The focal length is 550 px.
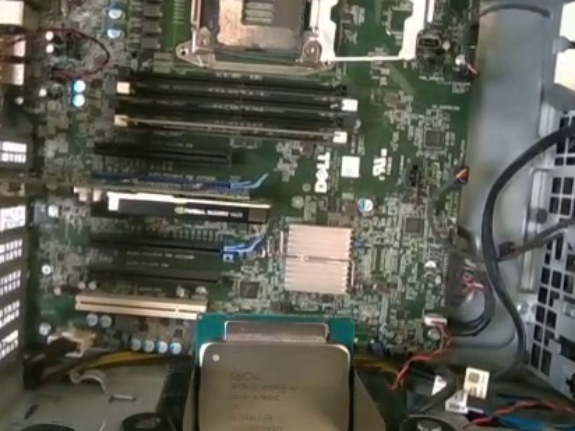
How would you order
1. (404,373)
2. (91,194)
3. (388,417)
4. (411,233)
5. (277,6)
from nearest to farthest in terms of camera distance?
1. (388,417)
2. (91,194)
3. (404,373)
4. (277,6)
5. (411,233)

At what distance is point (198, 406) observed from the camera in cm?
15.6

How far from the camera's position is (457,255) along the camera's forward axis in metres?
0.382

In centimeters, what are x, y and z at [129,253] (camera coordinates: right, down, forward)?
(-10.7, 2.5, 36.3)

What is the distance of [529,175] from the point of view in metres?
0.402

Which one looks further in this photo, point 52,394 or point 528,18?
point 528,18

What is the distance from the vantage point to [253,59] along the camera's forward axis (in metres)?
0.359

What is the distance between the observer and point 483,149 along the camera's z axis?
396 mm

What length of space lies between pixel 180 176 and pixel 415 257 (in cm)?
16.7

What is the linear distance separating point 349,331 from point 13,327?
0.871 feet

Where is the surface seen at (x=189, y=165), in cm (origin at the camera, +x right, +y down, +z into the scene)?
(-6.6, -3.3, 36.2)

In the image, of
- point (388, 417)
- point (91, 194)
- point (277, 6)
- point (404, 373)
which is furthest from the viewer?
point (277, 6)

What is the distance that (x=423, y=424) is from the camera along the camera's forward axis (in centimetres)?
11.4

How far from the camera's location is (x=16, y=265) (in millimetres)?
339

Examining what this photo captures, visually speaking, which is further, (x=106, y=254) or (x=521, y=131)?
(x=521, y=131)

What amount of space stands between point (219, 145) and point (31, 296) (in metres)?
0.164

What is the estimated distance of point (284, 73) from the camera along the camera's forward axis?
36.2 centimetres

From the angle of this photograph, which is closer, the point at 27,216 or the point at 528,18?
the point at 27,216

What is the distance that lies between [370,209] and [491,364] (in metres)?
0.145

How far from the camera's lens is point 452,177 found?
0.365m

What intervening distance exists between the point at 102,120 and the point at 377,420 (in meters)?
0.288

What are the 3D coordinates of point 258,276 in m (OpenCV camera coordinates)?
(-0.020, 0.041, 0.373)

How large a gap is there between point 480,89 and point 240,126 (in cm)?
16.8
